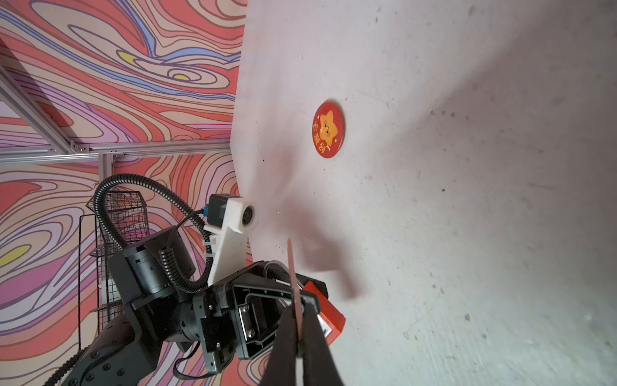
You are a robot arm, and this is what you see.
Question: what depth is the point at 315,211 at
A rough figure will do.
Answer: Its depth is about 0.26 m.

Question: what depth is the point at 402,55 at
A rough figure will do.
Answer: Its depth is about 0.13 m.

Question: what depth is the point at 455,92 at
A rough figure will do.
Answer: Its depth is about 0.11 m.

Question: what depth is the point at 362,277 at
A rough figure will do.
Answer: Its depth is about 0.20 m.

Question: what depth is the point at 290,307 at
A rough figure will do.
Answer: Its depth is about 0.09 m.

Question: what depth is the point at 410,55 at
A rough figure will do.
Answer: Its depth is about 0.13 m.

